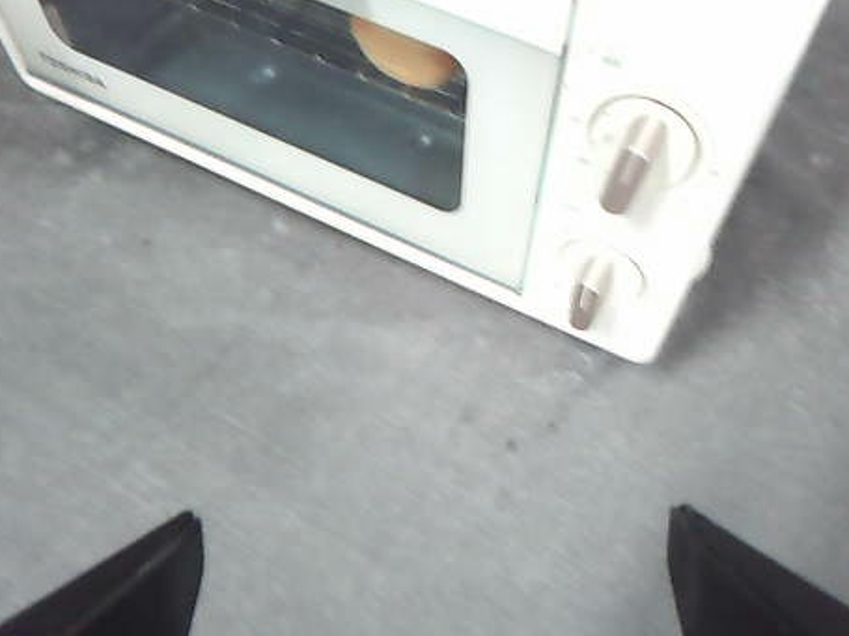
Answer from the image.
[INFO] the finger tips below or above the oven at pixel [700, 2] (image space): Below
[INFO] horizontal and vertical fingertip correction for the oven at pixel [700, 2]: Right 3 in, then up 3 in
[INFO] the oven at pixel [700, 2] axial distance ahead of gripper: 6 in
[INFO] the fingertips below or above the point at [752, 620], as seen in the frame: Above
